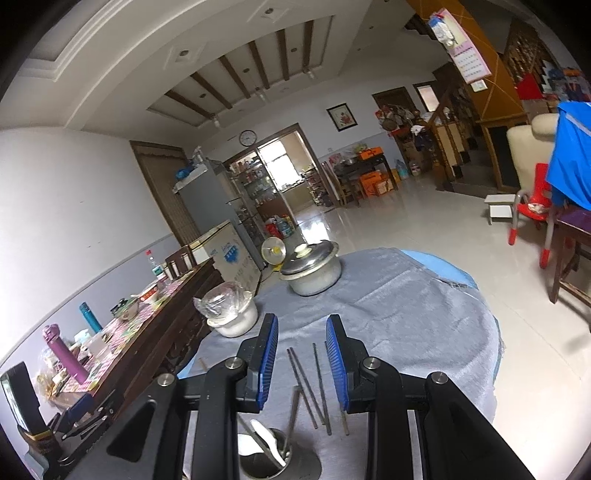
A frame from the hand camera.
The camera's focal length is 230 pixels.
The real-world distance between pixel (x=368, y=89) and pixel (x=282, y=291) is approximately 202.5 inches.
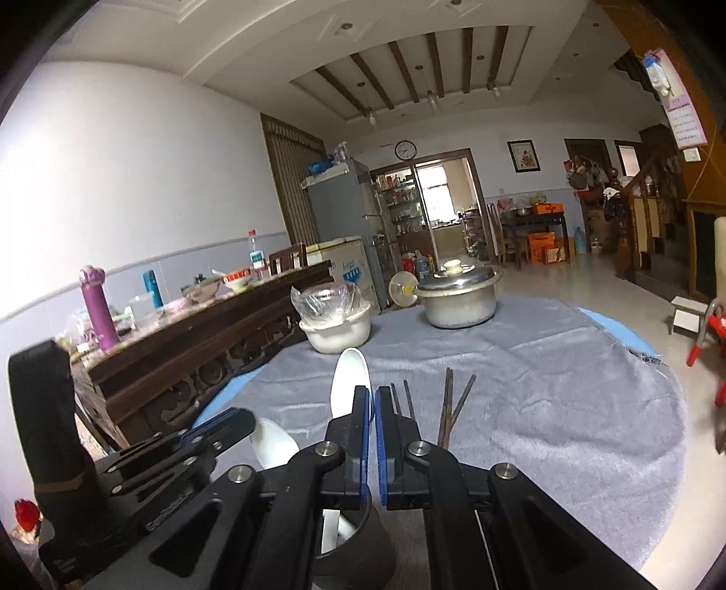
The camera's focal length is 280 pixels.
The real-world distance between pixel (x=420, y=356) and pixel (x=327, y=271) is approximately 28.2 inches.
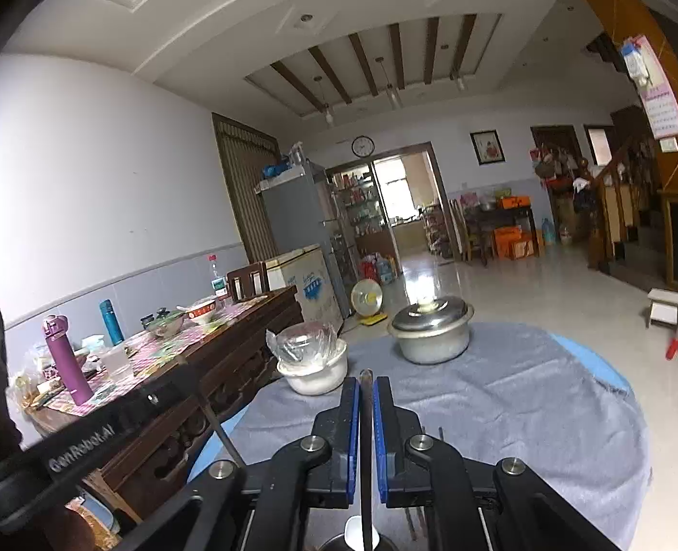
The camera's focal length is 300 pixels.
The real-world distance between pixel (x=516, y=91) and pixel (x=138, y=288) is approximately 223.7 inches.
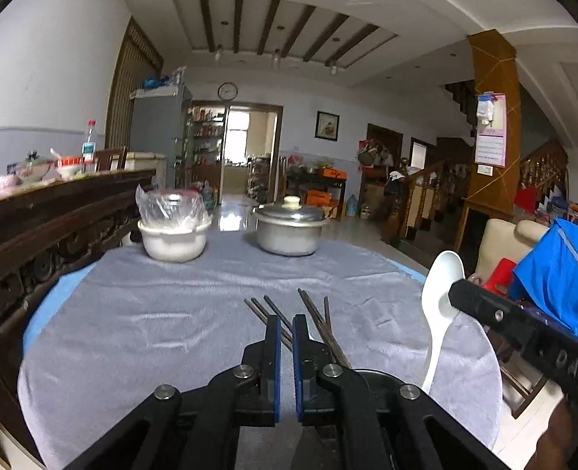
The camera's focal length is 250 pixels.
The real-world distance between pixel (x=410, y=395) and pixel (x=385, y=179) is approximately 224.0 inches.
